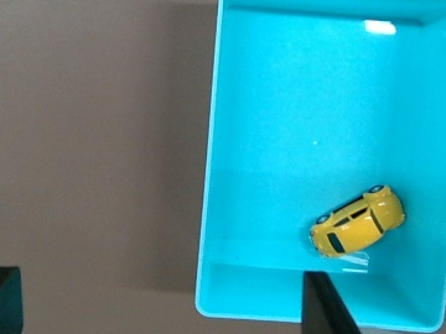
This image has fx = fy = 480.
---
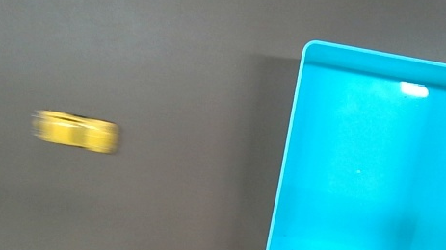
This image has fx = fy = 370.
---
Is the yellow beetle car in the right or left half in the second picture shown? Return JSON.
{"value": "left"}
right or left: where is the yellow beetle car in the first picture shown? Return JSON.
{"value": "right"}
